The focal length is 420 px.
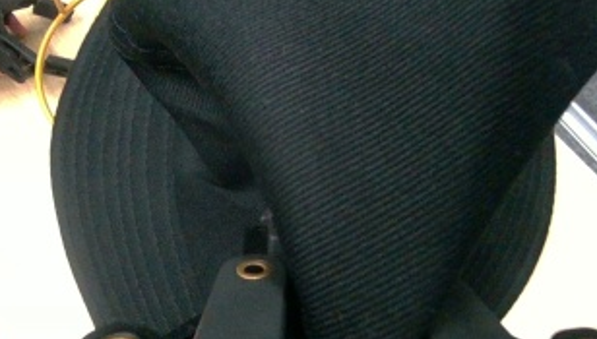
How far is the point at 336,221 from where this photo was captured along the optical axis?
65 mm

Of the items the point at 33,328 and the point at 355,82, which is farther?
the point at 33,328

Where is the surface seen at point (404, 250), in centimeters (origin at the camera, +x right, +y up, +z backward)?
(1.6, -1.2, -6.3)

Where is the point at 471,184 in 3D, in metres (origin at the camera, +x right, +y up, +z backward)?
(0.026, -0.002, -0.064)

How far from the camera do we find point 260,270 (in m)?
0.081

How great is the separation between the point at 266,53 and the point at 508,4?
0.122ft

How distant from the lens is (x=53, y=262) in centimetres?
39.5

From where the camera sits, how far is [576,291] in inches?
16.77

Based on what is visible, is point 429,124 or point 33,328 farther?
point 33,328

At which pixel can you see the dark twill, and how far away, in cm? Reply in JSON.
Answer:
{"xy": [402, 148], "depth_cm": 6.4}

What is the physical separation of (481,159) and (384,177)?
0.014 meters

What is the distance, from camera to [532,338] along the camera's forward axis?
405 millimetres

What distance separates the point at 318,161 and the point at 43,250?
428mm

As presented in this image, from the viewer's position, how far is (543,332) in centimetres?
40.8

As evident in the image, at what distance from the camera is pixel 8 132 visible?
446mm

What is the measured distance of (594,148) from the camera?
108.1cm

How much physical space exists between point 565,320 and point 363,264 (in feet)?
1.466
